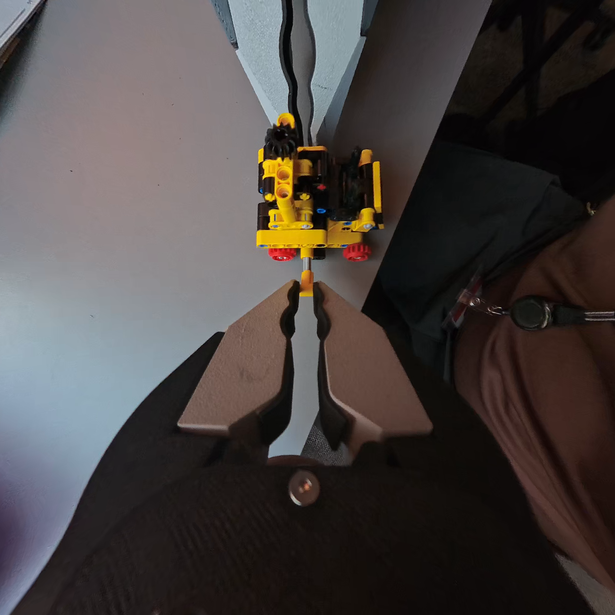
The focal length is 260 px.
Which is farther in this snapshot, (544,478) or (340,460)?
(544,478)

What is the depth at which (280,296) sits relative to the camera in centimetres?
11.5

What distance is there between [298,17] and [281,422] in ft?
0.823

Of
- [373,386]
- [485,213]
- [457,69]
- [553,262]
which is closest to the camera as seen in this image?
[373,386]

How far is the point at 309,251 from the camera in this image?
14.9 centimetres

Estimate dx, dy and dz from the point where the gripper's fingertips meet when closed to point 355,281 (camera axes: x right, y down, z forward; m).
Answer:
(0.033, -0.003, 0.023)

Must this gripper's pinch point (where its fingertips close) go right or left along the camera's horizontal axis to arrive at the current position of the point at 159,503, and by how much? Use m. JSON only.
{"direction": "left", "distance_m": 0.027}

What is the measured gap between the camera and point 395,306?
14.39 inches

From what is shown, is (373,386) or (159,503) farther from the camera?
(373,386)

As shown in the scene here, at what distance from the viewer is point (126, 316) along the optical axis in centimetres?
17.8

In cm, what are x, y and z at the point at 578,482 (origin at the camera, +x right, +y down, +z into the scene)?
(19.1, 12.4, 18.2)

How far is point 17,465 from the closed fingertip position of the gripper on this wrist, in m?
0.237

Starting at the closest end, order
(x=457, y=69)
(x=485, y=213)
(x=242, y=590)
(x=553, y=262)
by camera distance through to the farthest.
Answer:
(x=242, y=590), (x=457, y=69), (x=553, y=262), (x=485, y=213)

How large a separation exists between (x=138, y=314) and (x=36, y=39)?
0.203 meters

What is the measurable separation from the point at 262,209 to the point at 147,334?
0.117m

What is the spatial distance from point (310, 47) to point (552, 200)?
0.320 m

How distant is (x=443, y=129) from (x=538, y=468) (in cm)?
97.7

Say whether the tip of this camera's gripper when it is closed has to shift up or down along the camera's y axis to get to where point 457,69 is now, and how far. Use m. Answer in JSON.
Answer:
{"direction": "up", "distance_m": 0.145}

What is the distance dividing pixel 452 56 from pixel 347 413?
0.785 ft

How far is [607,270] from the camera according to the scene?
19.8 cm

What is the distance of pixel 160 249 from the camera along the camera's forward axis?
17.8cm

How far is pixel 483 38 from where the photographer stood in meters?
0.850

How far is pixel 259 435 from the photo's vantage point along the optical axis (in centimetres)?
7.0

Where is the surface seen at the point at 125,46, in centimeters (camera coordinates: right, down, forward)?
(-12.5, -18.0, 17.8)

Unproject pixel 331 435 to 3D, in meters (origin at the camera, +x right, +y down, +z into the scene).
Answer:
(0.007, 0.038, 0.077)

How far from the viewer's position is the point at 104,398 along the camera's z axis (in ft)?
0.583

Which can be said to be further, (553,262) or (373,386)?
(553,262)
